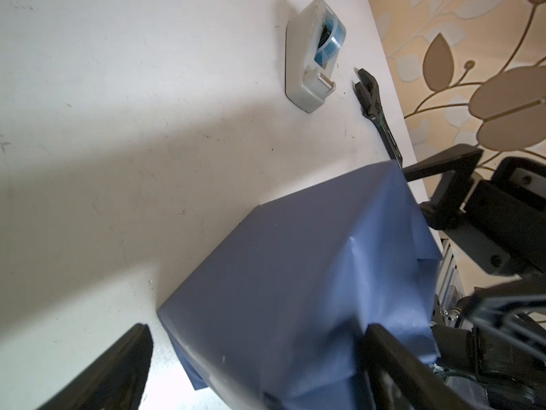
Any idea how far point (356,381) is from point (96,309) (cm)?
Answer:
15.0 centimetres
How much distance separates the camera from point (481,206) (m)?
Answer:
0.191 metres
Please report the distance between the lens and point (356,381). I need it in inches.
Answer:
3.3 inches
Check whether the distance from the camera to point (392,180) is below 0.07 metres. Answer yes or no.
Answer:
no
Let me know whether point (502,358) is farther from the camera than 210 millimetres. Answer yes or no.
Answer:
yes
